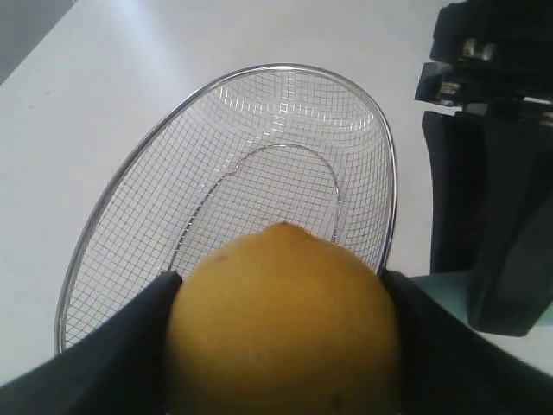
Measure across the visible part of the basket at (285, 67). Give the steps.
True span ≈ 23.3 cm
Edge pixels: (83, 228), (394, 149)
Span in the image = √((394 - 83)² + (228 - 149)²) = 321 px
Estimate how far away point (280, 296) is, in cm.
8.3
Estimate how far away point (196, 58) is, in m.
0.490
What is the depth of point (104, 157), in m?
0.430
